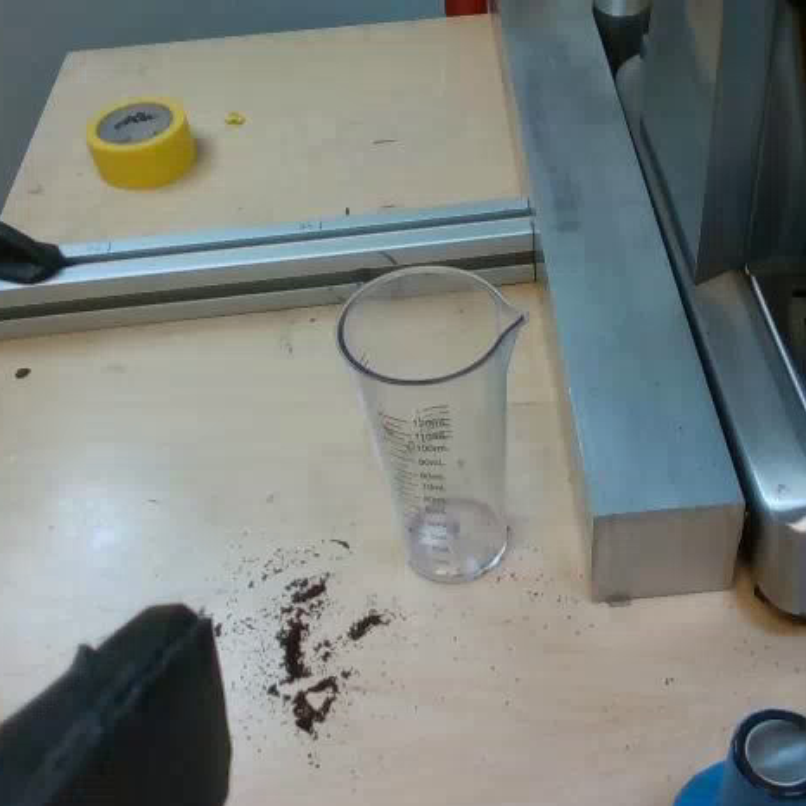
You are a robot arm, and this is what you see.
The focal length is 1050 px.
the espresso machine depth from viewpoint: 37.3 cm
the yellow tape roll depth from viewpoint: 56.8 cm
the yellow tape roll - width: 5.3 cm
